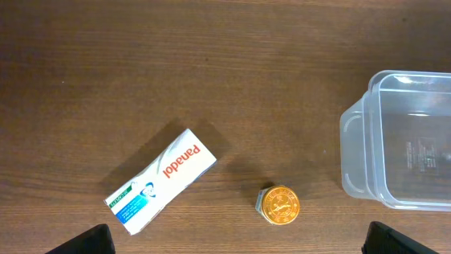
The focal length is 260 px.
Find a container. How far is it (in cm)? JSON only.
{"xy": [420, 124], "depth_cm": 35.0}
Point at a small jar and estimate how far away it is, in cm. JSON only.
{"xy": [277, 206], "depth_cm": 26.9}
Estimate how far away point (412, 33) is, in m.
0.379
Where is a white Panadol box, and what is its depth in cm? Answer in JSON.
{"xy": [140, 199], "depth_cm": 27.8}
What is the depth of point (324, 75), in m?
0.357
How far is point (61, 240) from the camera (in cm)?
29.7
